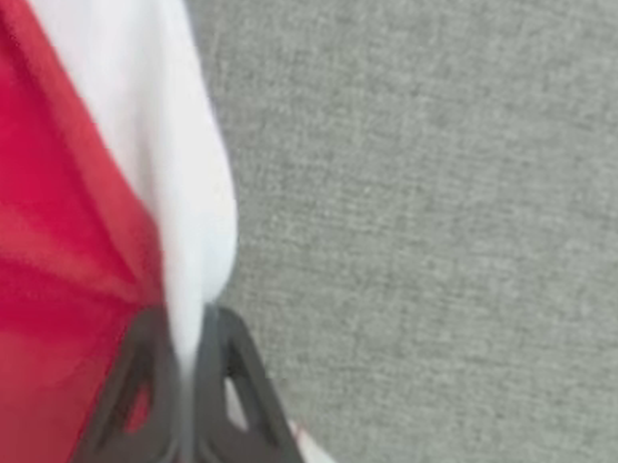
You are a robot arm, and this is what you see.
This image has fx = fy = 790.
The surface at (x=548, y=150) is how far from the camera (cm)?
15.0 cm.
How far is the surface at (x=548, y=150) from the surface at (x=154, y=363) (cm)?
8.9 cm.
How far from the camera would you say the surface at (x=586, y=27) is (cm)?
15.3 cm.
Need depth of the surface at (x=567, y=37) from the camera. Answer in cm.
15.1 cm.
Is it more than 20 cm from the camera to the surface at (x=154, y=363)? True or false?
False.
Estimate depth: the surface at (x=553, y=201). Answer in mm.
150 mm.
